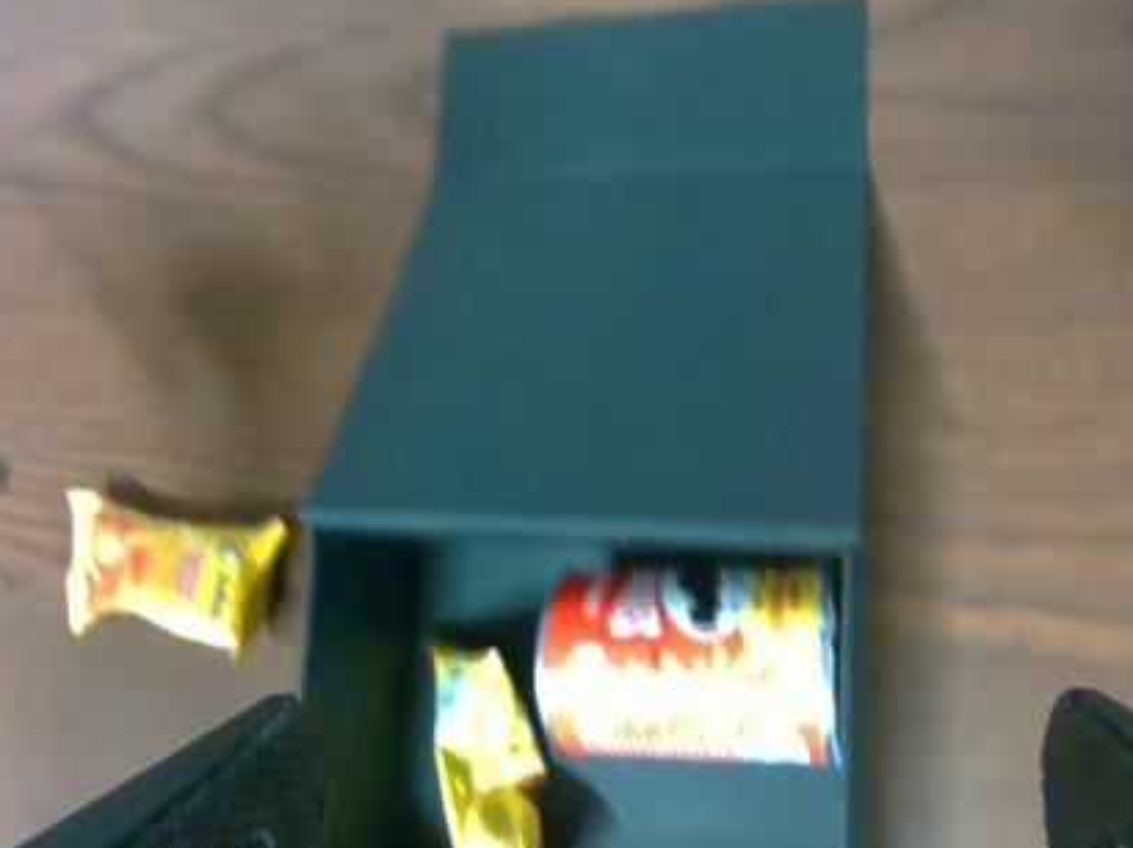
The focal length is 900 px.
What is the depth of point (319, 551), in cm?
32.6
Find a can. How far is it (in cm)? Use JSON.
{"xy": [686, 661], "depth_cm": 29.9}
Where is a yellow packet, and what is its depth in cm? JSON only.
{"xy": [490, 758], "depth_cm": 35.3}
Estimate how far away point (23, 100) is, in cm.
48.8
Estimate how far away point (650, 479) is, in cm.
30.4
